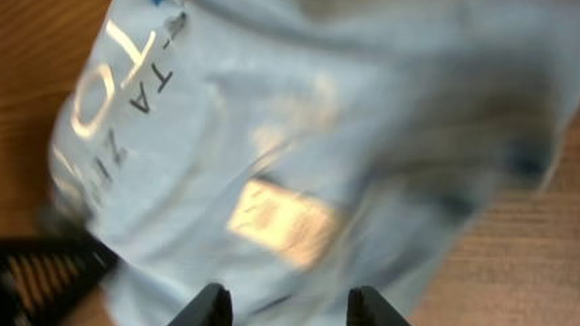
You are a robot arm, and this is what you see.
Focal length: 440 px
Does the spot at (132, 69) lie farther from the camera than the spot at (567, 315)? (Y/N)
Answer: Y
depth from camera for the spot at (414, 23)
(in millimeters)
Answer: Approx. 171mm
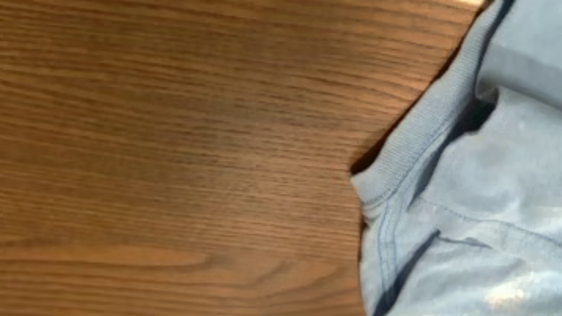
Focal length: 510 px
Does the spot at (343, 272) lie farther from the camera than the spot at (318, 5)? (Y/N)
Answer: Y
depth from camera for the spot at (404, 302)
(in millimeters)
Answer: Approx. 283mm
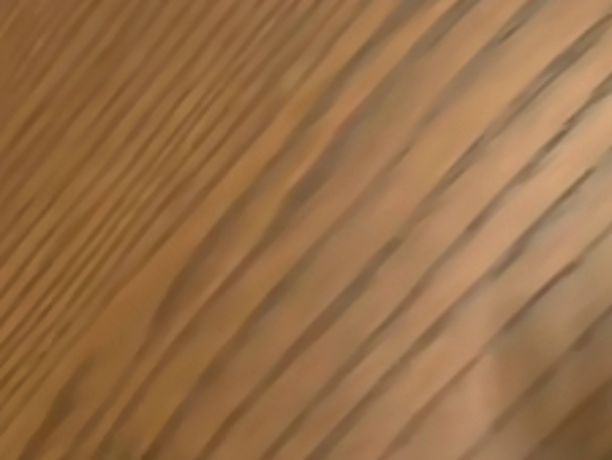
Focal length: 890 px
depth from camera for the spot at (297, 112)
(in millimeters)
Answer: Approx. 191mm
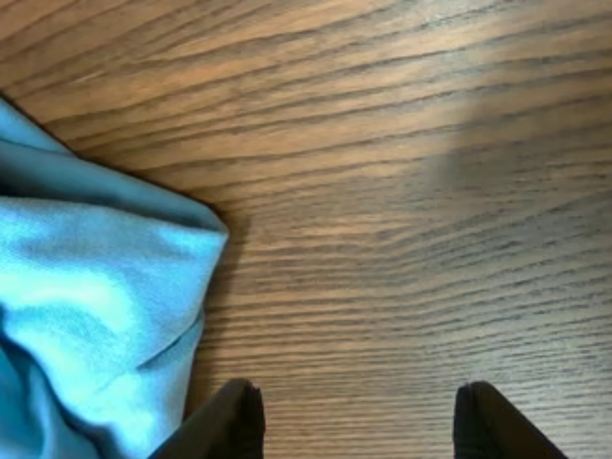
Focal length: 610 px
depth from camera for the spot at (130, 401)
(in millimeters)
Answer: Approx. 217mm
